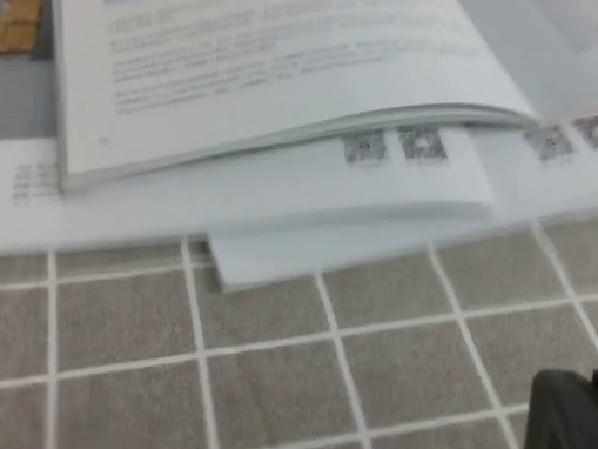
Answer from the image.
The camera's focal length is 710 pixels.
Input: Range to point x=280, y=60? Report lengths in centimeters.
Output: 31.3
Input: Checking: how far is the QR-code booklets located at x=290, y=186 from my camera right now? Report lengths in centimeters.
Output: 29.1
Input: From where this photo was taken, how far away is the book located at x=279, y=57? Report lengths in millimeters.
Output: 314
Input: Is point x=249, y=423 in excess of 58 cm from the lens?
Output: no
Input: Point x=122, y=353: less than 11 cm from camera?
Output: no
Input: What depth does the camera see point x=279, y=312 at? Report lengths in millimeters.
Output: 264
